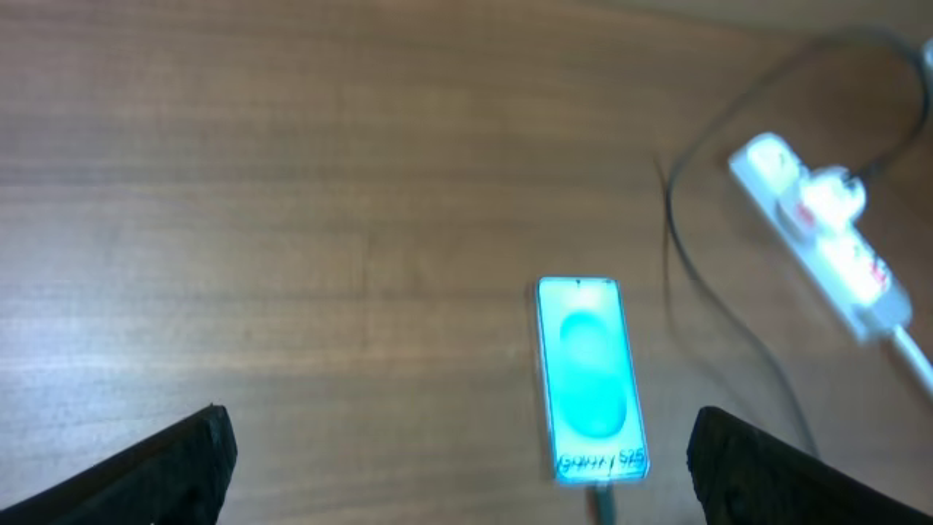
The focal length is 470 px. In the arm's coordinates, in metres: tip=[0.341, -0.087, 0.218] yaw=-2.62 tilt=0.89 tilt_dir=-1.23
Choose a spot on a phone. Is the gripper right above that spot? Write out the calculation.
Phone: at (588, 369)
Where the gripper would land: (383, 455)
Offset right in the image ≈ 0.146 m
Offset up in the image ≈ 0.061 m
Image right, in the arm's axes = (cos(yaw), sin(yaw)) = (cos(-2.62), sin(-2.62)) = (-0.867, -0.498)
Image up, in the arm's axes = (-sin(yaw), cos(yaw)) = (0.498, -0.867)
Move = offset right * image right + offset up * image up = 0.146 * (-0.867, -0.498) + 0.061 * (0.498, -0.867) = (-0.096, -0.126) m
New position = tip + move = (0.341, -0.087) + (-0.096, -0.126) = (0.245, -0.213) m
Length of the move = sqrt((-0.096)^2 + (-0.126)^2) = 0.158 m
Lined up (within 0.02 m)? 0.158 >= 0.02, so no
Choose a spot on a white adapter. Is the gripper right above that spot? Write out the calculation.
White adapter: at (811, 203)
Where the gripper would land: (383, 455)
Offset right in the image ≈ 0.350 m
Offset up in the image ≈ 0.208 m
Image right, in the arm's axes = (cos(yaw), sin(yaw)) = (cos(-2.62), sin(-2.62)) = (-0.867, -0.498)
Image up, in the arm's axes = (-sin(yaw), cos(yaw)) = (0.498, -0.867)
Move = offset right * image right + offset up * image up = 0.350 * (-0.867, -0.498) + 0.208 * (0.498, -0.867) = (-0.200, -0.355) m
New position = tip + move = (0.341, -0.087) + (-0.200, -0.355) = (0.141, -0.442) m
Length of the move = sqrt((-0.200)^2 + (-0.355)^2) = 0.407 m
Lined up (within 0.02 m)? 0.407 >= 0.02, so no
